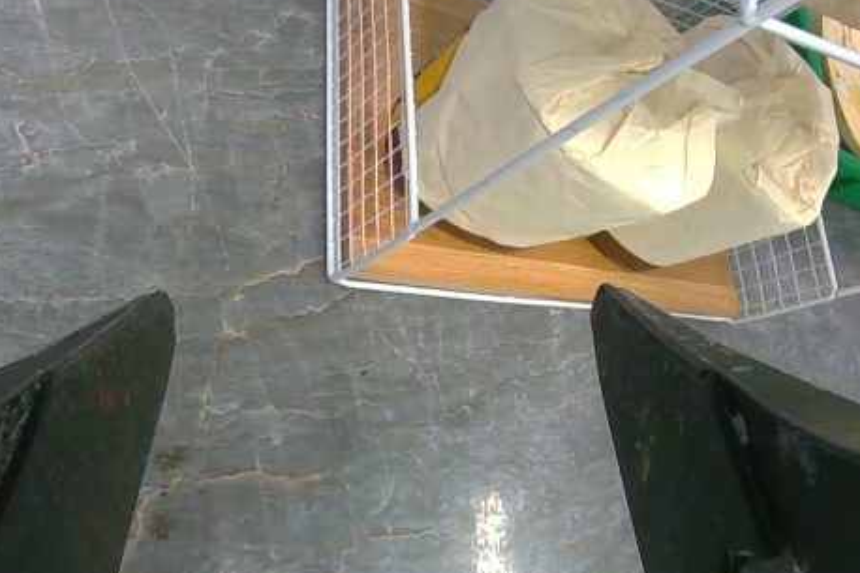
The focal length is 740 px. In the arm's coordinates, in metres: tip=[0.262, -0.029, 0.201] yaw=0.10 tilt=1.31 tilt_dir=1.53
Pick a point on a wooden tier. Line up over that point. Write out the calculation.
Wooden tier: pixel (444, 258)
Going straight down, the gripper lands at: (172, 418)
Gap right in the image ≈ 0.128 m
Gap up in the image ≈ 0.089 m
Image right, in the arm's axes = (cos(yaw), sin(yaw)) = (cos(0.10), sin(0.10)) = (0.995, 0.100)
Image up, in the arm's axes = (-sin(yaw), cos(yaw)) = (-0.100, 0.995)
Move = gap right × image right + gap up × image up = 0.128 × (0.995, 0.100) + 0.089 × (-0.100, 0.995) = (0.118, 0.101) m
Goal = tip + move = (0.262, -0.029) + (0.118, 0.101) = (0.380, 0.072) m
Distance to move = √(0.118² + 0.101²) = 0.155 m
Lined up already (within 0.02 m)? 0.155 ≥ 0.02, so no
